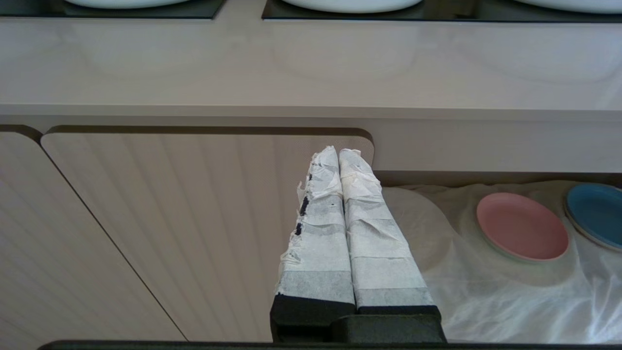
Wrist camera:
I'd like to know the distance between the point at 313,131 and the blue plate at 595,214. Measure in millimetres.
about 812 millimetres
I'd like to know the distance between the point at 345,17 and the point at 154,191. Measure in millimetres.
about 430 millimetres
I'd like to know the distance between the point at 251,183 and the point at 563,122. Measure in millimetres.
about 391 millimetres
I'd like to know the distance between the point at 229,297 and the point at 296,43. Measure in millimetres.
about 517 millimetres
